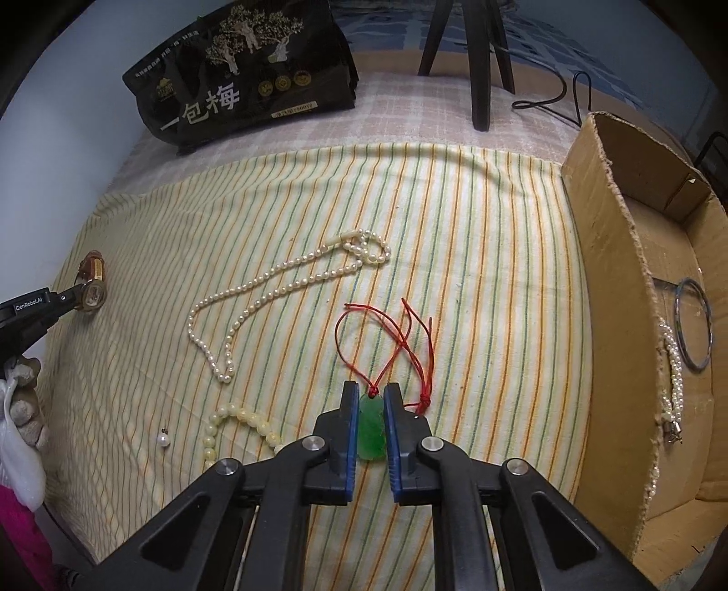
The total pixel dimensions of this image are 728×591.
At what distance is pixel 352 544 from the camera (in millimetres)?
105

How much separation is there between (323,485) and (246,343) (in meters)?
0.11

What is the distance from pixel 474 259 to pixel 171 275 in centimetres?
21.1

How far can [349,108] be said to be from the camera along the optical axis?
0.701 feet

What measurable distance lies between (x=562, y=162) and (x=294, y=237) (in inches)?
8.55

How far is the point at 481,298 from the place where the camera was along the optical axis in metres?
0.14

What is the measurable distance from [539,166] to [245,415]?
0.833 ft

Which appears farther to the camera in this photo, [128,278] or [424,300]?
[128,278]

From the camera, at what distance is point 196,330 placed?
6.17 inches

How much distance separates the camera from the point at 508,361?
0.12m

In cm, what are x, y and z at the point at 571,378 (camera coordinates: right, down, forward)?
(10.5, 3.2, 11.3)

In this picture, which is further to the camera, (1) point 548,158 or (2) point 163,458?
(1) point 548,158

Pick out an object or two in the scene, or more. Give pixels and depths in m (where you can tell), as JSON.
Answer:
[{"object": "cardboard box", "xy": [610, 282]}, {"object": "bangle", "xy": [694, 323]}, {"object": "bead bracelet", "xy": [241, 423]}, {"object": "green pendant", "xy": [371, 428], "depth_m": 0.114}, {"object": "pearl necklace", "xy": [283, 288]}]

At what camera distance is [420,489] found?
0.06 meters

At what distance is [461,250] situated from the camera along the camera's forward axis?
0.477 feet

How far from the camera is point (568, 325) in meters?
0.12

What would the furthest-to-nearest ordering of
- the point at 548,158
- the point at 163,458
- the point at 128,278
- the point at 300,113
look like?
1. the point at 300,113
2. the point at 128,278
3. the point at 548,158
4. the point at 163,458

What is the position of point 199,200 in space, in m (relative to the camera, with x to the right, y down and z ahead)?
(-0.144, -0.100, 0.197)
